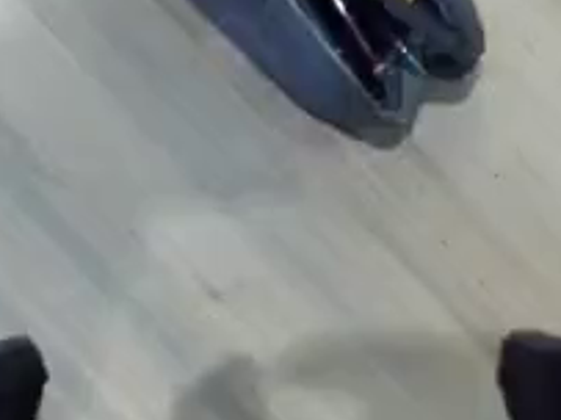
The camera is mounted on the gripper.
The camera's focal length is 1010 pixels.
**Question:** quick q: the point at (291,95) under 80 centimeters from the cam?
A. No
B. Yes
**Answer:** B

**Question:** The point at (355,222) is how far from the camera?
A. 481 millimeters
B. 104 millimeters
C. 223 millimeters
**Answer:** A

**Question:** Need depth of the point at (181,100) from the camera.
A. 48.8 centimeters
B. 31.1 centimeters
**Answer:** A

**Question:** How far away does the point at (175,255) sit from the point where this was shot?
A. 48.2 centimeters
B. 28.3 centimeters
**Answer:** A

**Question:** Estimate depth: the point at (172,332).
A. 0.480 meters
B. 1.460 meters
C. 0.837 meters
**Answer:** A

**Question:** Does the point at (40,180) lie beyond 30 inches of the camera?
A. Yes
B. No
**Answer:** B

